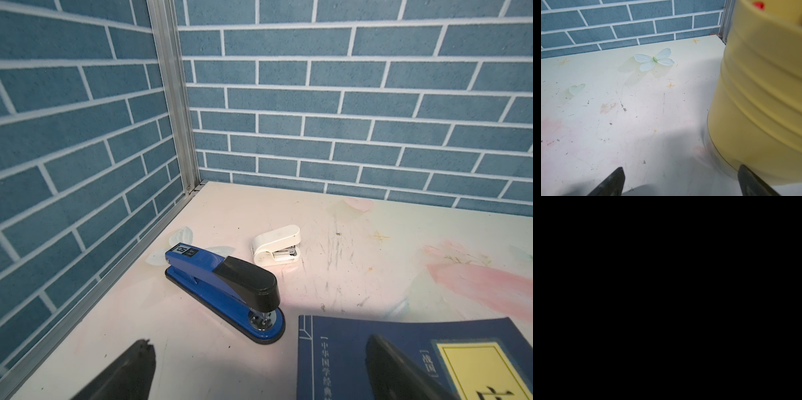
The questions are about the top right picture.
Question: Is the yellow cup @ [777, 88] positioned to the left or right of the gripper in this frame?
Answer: Right.

